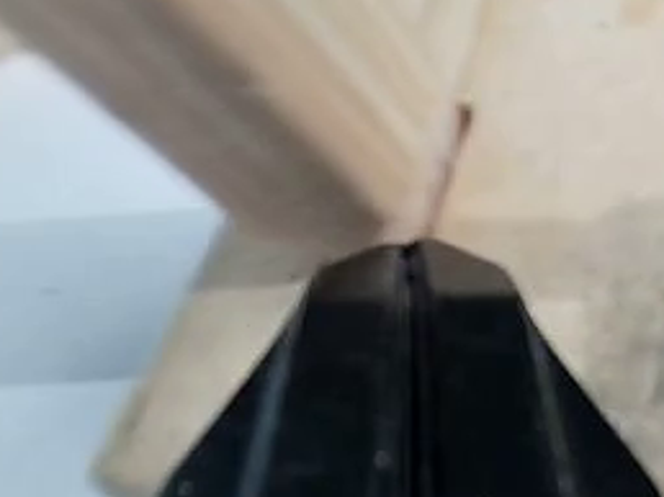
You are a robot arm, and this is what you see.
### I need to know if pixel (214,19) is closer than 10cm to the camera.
yes

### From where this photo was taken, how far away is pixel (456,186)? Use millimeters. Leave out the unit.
113

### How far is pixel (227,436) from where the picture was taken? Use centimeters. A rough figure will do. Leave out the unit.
7

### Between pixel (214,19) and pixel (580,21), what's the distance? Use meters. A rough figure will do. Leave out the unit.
0.08

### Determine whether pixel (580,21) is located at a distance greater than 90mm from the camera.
yes

